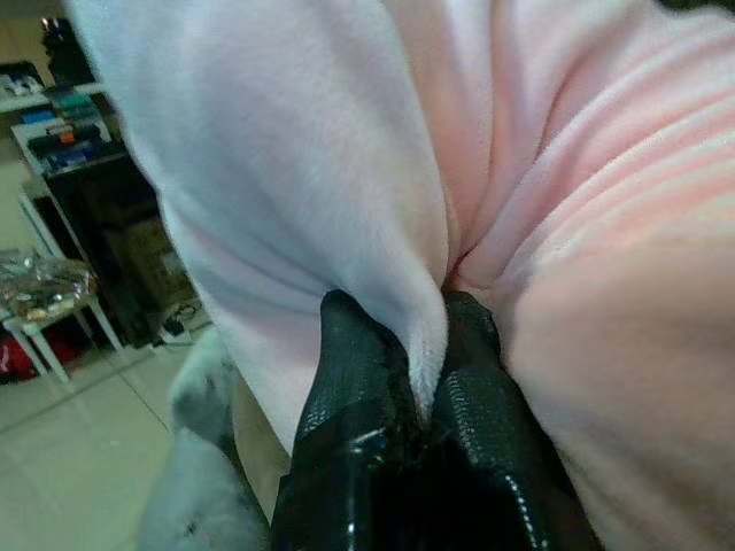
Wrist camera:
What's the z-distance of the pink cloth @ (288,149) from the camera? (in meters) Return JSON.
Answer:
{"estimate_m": 0.068}
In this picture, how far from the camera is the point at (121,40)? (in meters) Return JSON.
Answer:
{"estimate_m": 0.076}
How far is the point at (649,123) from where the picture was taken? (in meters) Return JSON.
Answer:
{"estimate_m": 0.078}
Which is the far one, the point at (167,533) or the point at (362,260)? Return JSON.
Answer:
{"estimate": "point at (167,533)"}
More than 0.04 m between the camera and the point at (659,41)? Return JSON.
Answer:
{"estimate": true}
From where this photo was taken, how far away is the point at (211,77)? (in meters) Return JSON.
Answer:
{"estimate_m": 0.067}
